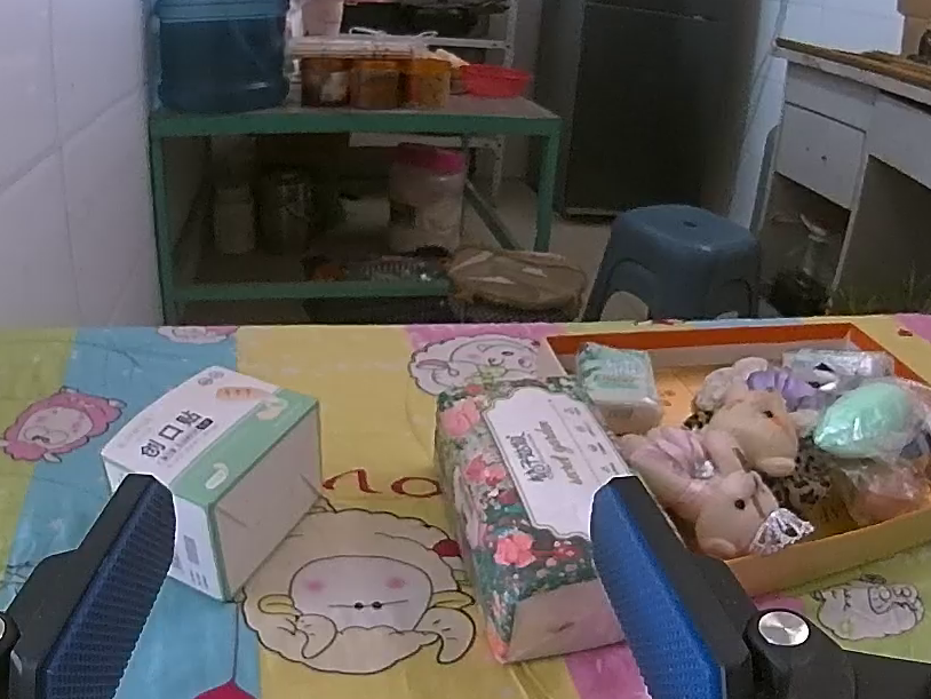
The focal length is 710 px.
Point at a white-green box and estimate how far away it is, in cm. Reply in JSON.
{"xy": [231, 442], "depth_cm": 30.8}
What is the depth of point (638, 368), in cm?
44.5
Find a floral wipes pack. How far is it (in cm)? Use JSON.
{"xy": [524, 452], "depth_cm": 32.2}
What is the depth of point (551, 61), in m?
2.468
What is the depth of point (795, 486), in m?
0.340
